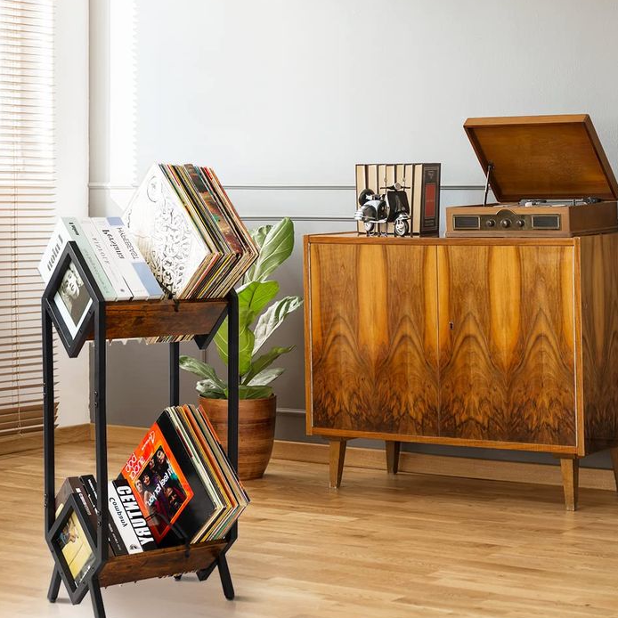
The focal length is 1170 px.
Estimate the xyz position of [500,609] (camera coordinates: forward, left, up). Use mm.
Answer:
(2889, -474, -742)

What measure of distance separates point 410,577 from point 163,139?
9.01ft

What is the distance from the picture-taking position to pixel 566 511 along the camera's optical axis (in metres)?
3.98

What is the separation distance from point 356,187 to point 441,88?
53 centimetres

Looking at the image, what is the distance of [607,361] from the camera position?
4.04 meters

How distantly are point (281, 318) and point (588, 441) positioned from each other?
51.2 inches

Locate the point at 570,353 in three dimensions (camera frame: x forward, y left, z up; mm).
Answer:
(3877, -864, -146)

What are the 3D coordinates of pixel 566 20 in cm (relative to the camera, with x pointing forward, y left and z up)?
(433, -95, 106)

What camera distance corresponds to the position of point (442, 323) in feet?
13.4

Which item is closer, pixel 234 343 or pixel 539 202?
pixel 234 343

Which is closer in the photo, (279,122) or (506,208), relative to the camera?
(506,208)

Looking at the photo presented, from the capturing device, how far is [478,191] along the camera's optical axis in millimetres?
4537

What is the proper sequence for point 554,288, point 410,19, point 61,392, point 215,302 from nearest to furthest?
point 215,302, point 554,288, point 410,19, point 61,392

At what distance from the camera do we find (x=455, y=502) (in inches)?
163

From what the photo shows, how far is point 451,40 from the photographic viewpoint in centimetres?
456

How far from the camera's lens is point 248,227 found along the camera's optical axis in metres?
5.07

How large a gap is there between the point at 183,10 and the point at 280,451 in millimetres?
1990

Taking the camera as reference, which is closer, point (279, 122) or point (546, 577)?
point (546, 577)

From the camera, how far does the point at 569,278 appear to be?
12.7ft

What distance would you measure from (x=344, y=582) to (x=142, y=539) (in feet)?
1.90

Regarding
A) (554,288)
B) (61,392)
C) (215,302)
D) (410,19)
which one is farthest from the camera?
(61,392)

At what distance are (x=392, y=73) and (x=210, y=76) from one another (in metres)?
0.89

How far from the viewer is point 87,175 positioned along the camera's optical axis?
553 centimetres
